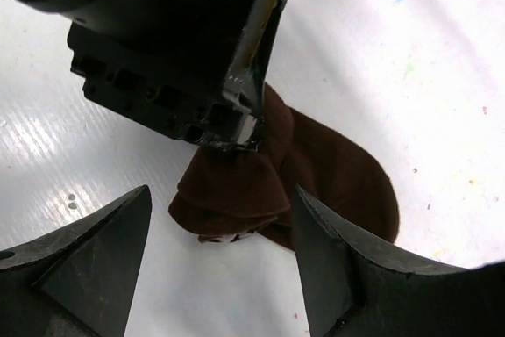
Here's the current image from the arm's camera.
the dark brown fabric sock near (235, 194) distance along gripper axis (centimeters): 1.5
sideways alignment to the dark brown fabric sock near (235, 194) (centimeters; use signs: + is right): 0.7
